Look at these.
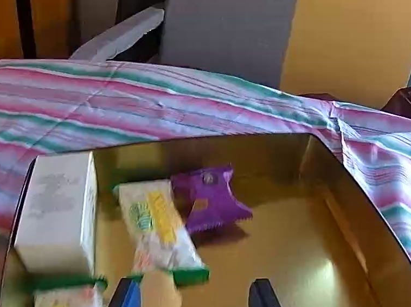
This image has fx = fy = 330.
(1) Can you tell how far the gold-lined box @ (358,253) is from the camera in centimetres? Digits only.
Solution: 26.6
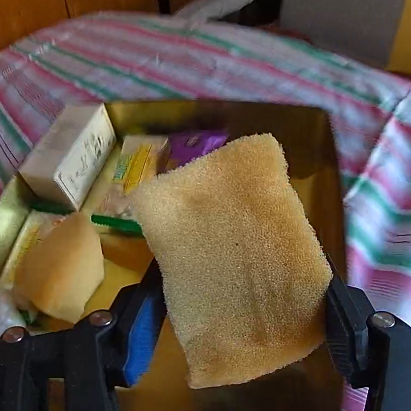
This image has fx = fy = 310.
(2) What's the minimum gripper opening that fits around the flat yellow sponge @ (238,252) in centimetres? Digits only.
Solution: 5.3
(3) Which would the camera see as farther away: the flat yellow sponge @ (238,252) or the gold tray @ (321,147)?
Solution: gold tray
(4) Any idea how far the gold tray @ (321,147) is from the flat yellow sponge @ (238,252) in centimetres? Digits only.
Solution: 19.7
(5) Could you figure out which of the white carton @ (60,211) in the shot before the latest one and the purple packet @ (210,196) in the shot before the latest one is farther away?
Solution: purple packet
